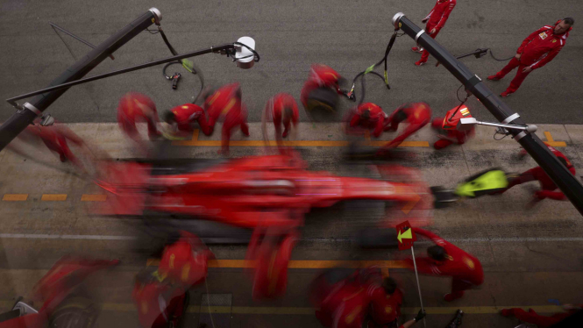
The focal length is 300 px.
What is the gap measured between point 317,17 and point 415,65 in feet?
10.5

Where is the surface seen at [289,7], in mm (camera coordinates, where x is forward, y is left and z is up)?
(9062, 53, 4727)

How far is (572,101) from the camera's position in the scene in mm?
7477

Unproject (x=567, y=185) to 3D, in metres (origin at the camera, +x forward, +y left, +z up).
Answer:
(2.64, -2.43, -0.19)

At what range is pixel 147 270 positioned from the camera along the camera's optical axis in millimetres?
4625

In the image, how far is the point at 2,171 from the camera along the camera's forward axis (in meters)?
6.18

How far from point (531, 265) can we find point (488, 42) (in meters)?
6.29

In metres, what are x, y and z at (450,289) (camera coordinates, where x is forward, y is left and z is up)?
(5.05, -2.67, -2.12)

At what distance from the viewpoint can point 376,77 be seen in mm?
7695

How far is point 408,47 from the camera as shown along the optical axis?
327 inches

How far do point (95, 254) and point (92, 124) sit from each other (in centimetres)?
318

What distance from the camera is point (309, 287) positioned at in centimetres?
504

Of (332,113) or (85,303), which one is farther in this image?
(332,113)

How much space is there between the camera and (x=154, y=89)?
741 centimetres

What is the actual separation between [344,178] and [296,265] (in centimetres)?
185

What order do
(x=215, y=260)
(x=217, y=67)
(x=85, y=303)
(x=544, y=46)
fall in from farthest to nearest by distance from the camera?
(x=217, y=67)
(x=544, y=46)
(x=215, y=260)
(x=85, y=303)

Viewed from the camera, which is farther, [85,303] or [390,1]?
[390,1]

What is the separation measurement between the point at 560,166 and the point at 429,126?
4287mm

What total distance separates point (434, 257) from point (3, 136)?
517 centimetres

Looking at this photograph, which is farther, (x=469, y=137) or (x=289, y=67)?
(x=289, y=67)

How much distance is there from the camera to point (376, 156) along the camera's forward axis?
5973mm

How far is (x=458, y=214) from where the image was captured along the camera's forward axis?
5.74m

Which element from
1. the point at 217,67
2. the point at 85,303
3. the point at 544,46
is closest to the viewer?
the point at 85,303
